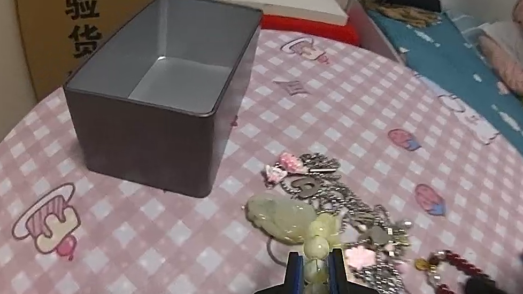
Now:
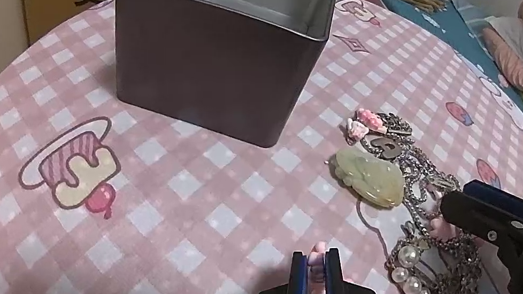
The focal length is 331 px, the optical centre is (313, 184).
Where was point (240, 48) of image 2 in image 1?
[144, 129]
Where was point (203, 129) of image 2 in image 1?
[144, 187]
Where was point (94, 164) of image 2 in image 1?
[63, 220]
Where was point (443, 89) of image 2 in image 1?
[388, 117]
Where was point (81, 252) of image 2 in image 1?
[53, 284]
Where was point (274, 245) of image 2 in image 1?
[189, 279]
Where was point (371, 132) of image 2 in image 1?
[290, 174]
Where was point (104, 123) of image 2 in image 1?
[70, 187]
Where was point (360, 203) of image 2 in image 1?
[271, 241]
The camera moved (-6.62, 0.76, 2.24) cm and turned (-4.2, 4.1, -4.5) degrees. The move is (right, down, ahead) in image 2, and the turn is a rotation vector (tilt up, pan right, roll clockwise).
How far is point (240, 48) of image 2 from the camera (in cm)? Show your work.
Same point in image 1: (144, 129)
Lens distortion: too large to triangulate
Depth ≈ 12.2 cm
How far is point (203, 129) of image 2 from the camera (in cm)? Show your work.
Same point in image 1: (144, 187)
Lens distortion: too large to triangulate
Depth ≈ 16.0 cm
